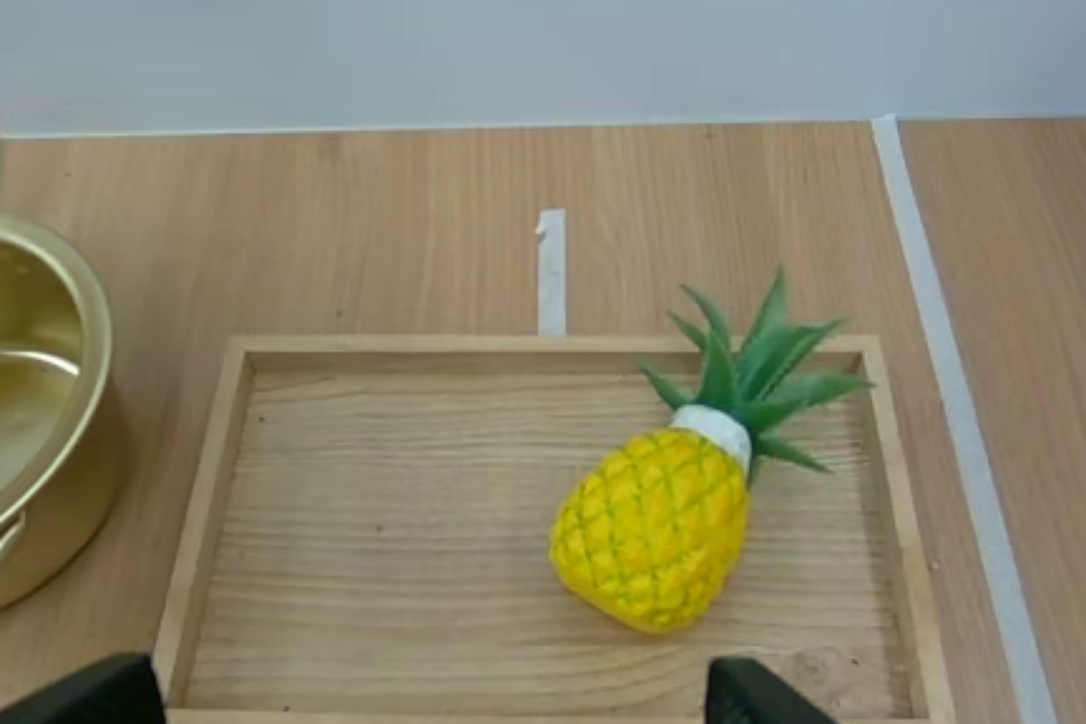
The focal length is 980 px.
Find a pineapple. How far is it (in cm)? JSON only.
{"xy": [647, 539], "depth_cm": 29.9}
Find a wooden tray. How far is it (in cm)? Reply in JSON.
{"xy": [368, 602], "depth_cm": 34.9}
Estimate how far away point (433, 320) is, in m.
0.426
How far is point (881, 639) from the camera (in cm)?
33.4
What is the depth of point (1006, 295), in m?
0.421
